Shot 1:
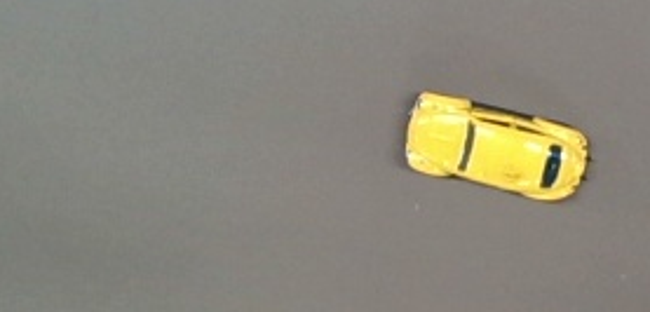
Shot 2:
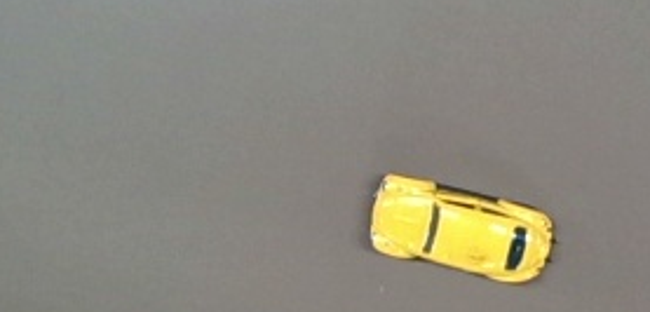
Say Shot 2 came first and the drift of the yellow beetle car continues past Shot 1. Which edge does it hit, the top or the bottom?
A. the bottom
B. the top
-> B
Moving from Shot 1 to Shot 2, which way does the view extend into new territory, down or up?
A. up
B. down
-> A
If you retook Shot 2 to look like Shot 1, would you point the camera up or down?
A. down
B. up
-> A
